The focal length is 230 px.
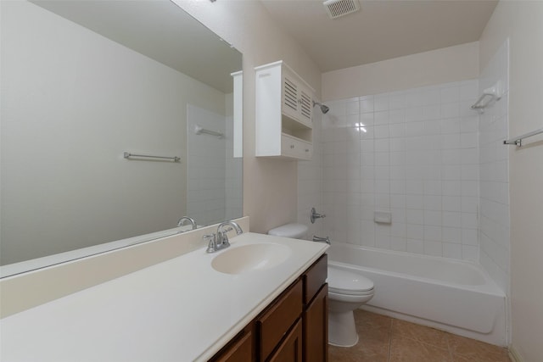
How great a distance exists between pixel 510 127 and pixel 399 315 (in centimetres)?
160

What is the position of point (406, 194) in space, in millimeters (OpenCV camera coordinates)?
(1405, 141, 2377)

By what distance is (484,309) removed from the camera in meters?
1.58

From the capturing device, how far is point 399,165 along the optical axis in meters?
2.41

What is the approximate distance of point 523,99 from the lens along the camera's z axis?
1356 mm

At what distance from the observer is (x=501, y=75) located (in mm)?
1642

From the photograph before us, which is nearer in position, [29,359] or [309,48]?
[29,359]

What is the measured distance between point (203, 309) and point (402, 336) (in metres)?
1.76

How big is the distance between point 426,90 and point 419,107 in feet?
0.56

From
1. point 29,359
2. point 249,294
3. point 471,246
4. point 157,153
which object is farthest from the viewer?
point 471,246

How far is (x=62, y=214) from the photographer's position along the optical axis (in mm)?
701

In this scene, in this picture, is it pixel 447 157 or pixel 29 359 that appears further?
pixel 447 157

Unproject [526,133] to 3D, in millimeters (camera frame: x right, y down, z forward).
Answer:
(1471, -274, 1320)

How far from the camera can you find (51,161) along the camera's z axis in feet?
2.22

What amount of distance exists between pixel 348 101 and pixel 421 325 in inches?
88.6

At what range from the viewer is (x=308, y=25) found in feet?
6.22

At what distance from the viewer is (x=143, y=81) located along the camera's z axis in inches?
36.5

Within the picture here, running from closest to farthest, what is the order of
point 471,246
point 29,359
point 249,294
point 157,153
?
point 29,359
point 249,294
point 157,153
point 471,246

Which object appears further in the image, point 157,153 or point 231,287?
point 157,153

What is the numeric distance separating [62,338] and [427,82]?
3010mm

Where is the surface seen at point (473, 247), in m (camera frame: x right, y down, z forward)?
(1.87, 0.62, 2.12)

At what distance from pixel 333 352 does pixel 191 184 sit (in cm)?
146

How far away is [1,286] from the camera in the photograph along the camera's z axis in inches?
22.3
